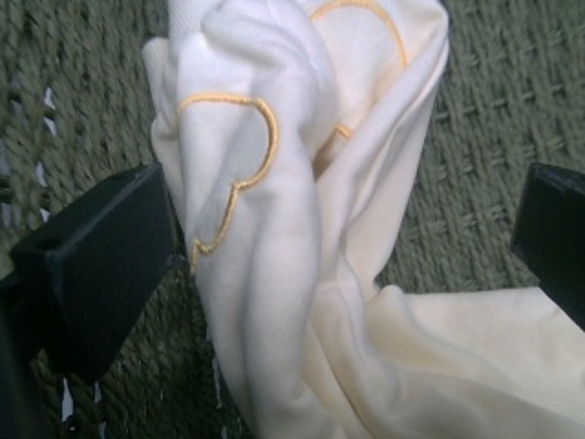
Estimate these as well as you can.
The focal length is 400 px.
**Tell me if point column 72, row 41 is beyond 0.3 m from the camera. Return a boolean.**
False

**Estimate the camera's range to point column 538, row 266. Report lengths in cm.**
8.3 cm

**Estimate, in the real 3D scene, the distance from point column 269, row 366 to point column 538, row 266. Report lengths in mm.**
64 mm

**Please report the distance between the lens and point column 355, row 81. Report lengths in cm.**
14.7 cm

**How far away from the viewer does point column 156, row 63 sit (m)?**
0.170 m

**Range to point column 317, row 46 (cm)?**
13.9 cm

